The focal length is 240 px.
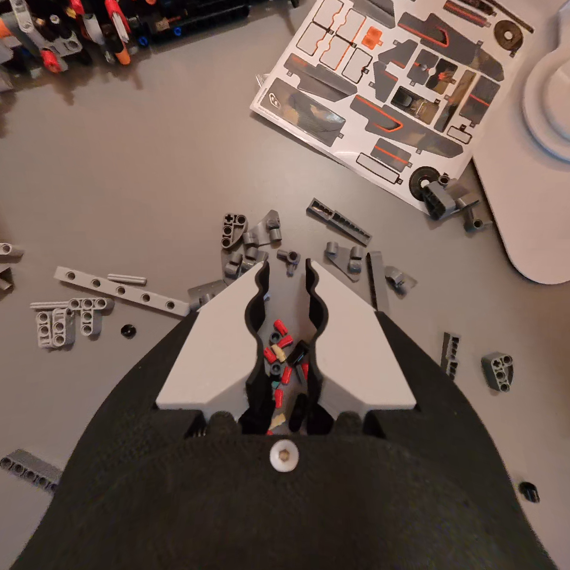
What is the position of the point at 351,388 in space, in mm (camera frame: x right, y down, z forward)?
(18, 28, 66)

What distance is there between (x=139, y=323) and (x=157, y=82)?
16.7 centimetres

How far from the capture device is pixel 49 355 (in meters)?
0.159

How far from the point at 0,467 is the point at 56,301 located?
10.4cm

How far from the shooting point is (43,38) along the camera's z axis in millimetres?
149

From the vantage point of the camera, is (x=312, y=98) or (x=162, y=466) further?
(x=312, y=98)

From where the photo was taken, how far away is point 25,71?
0.169 m

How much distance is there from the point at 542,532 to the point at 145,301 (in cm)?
30.0

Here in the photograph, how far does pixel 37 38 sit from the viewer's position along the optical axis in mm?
148

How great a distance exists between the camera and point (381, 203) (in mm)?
172

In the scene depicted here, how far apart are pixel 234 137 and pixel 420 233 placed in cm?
14.6

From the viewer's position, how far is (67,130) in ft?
0.553

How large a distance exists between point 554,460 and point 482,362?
0.080 metres

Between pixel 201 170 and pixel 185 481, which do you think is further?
pixel 201 170

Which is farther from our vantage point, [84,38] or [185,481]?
[84,38]

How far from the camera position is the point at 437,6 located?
17.7 cm

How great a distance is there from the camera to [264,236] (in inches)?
6.58

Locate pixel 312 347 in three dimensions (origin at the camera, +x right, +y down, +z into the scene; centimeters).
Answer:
(0.9, 2.0, 7.9)

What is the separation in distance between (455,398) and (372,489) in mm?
36

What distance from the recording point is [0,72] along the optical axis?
0.162 m

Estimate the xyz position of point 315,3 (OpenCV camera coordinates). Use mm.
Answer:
(22, -201, 176)
